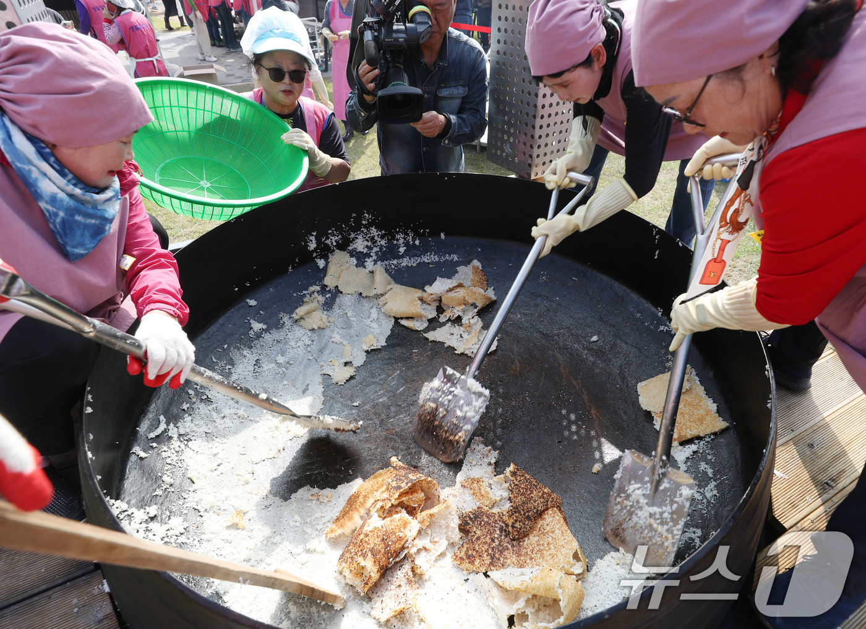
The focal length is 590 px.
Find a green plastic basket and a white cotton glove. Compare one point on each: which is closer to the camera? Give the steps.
Green plastic basket: at (212, 151), depth ≈ 187.5 cm
White cotton glove: at (720, 312), depth ≈ 108.2 cm
Depths: 108.2 < 187.5
Closer: white cotton glove
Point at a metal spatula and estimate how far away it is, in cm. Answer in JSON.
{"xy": [651, 477], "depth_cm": 113.5}
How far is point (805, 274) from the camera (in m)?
0.85
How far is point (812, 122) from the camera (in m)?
0.78
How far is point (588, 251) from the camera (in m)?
1.75
